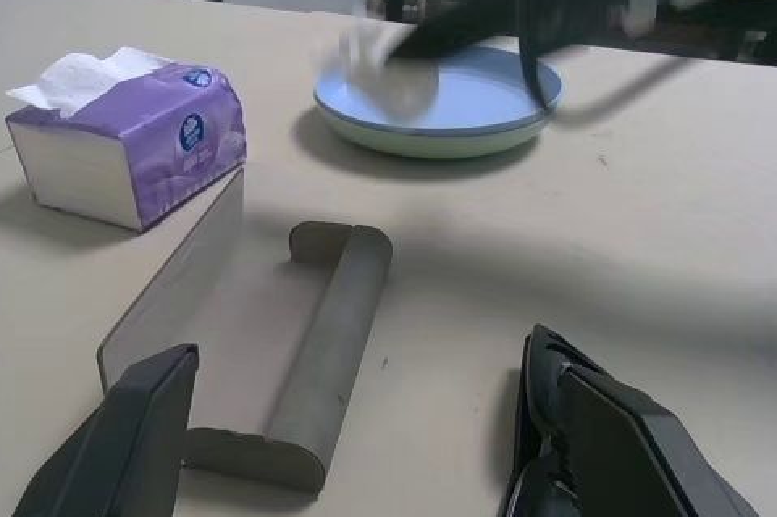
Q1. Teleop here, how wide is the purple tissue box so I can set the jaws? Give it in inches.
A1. 3.4 in

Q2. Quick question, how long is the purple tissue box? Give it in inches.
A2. 5.8 in

